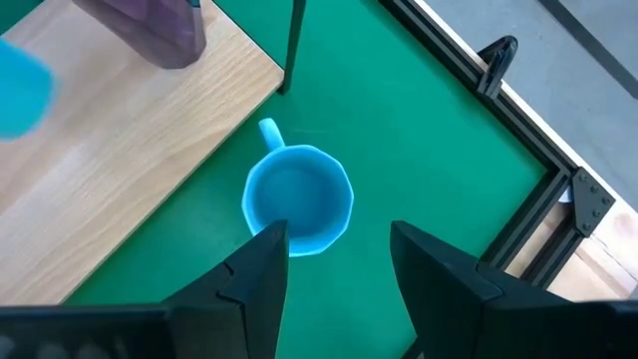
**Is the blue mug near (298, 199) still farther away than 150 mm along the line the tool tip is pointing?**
Yes.

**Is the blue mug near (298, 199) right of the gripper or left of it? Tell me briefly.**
Hmm, left.

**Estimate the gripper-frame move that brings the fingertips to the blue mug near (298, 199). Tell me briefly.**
It's 32 mm left, 86 mm down and 223 mm forward.

